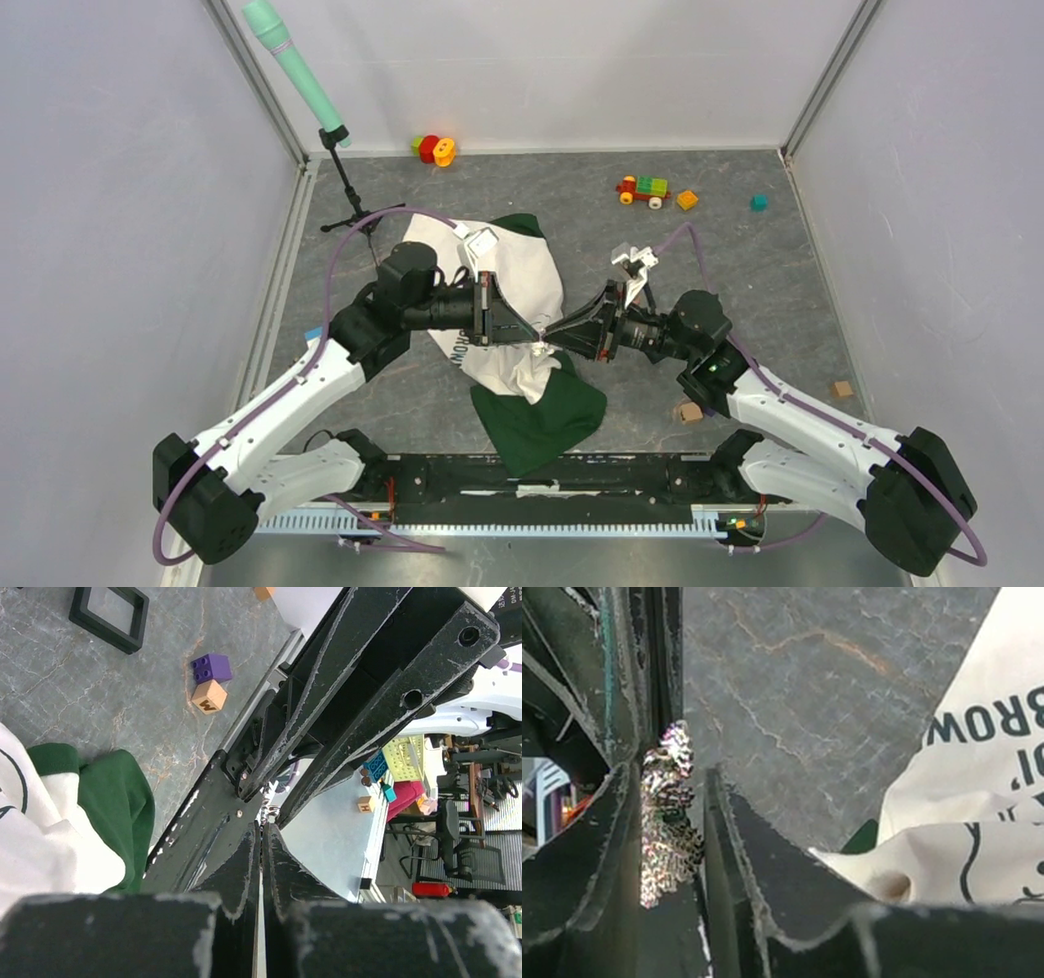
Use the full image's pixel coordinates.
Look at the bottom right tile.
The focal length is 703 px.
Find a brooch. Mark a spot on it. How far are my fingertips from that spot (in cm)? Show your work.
Where the fingertips would meet: pixel (673, 775), depth ≈ 15.0 cm
Brooch: pixel (668, 826), depth ≈ 14.9 cm
Forward = object depth - fingertip depth = 14.9 - 15.0 = -0.1 cm
Right of the fingertips ≈ -0.1 cm
Down from the fingertips ≈ 1.1 cm
Straight-line distance = sqrt(forward^2 + right^2 + down^2) = sqrt((-0.1)^2 + (-0.1)^2 + 1.1^2) = 1.1 cm
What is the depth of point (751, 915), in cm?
7.2
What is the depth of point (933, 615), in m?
0.47
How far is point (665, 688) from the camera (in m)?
0.16
